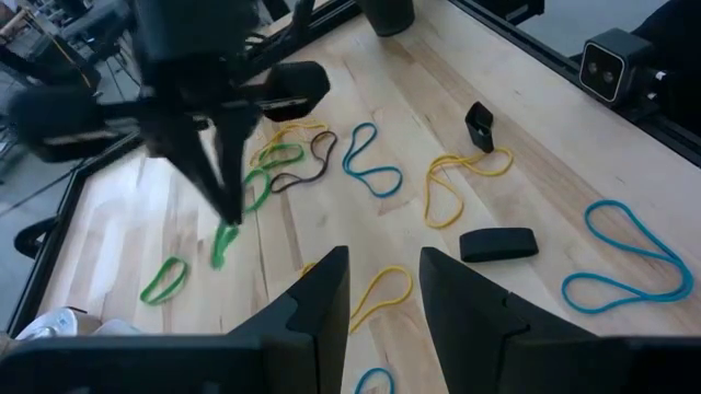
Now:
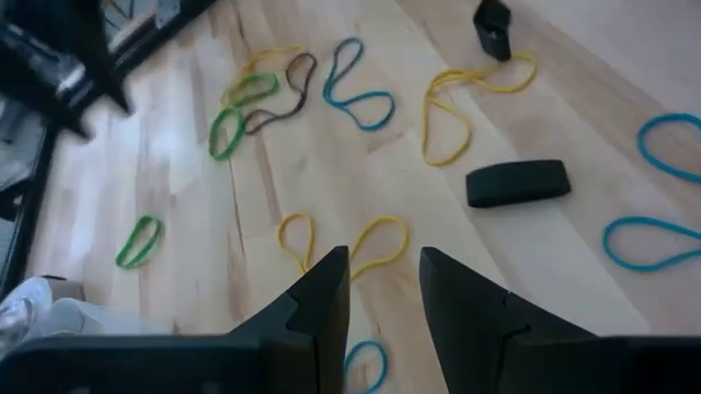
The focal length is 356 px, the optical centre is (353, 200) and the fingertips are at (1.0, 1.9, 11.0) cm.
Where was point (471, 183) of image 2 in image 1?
[463, 243]
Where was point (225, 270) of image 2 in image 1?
[248, 310]
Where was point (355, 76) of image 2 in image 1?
[370, 153]
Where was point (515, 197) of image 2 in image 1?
[497, 254]
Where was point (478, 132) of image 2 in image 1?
[468, 204]
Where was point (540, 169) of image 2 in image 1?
[516, 234]
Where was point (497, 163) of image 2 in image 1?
[484, 228]
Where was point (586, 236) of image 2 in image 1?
[550, 287]
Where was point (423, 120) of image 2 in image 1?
[425, 192]
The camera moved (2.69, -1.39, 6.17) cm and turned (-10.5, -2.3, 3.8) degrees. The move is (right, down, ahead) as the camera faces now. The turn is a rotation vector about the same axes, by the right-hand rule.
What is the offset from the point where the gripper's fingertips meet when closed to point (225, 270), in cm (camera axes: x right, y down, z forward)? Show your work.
In image 1: (248, 310)
Lens distortion: small
With the camera's turn undone = (248, 310) rotated by (10.5, 2.3, -3.8) degrees = (272, 247)
Shift in x = 272 - 225 = 47 px
Pixels from centre = 272 - 353 = -81 px
Depth = (focal length * move right - pixels from centre * move ahead) / shift = (356 * 2.69 - (-81) * 6.17) / 47 = (957.64 - (-499.77)) / 47 = 1457.41 / 47 = 31.0 cm
Right of the camera = (x - centre x) * depth / focal length = (225 - 353) * 31.0 / 356 = -11.1 cm
Down from the camera = (y - centre y) * depth / focal length = (270 - 200) * 31.0 / 356 = 6.1 cm
Offset = (right, down, depth) - fingertips = (-11.1, 6.1, 31.0) - (1.0, 1.9, 11.0) = (-12.1, 4.2, 20.0) cm
Would closing now pinch that exact spot? no
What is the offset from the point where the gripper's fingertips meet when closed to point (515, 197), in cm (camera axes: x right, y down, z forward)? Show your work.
In image 1: (497, 254)
Lens distortion: small
With the camera's turn undone = (497, 254) rotated by (10.5, 2.3, -3.8) degrees = (514, 179)
Shift in y = 179 - 197 = -18 px
Pixels from centre = 179 - 200 = -21 px
Depth = (focal length * move down - pixels from centre * move ahead) / shift = (356 * (-1.39) - (-21) * 6.17) / (-18) = (-494.84 - (-129.57)) / (-18) = -365.27 / (-18) = 20.3 cm
Right of the camera = (x - centre x) * depth / focal length = (515 - 353) * 20.3 / 356 = 9.2 cm
Down from the camera = (y - centre y) * depth / focal length = (197 - 200) * 20.3 / 356 = -0.2 cm
Offset = (right, down, depth) - fingertips = (9.2, -0.2, 20.3) - (1.0, 1.9, 11.0) = (8.2, -2.1, 9.3) cm
Would closing now pinch that exact spot? no
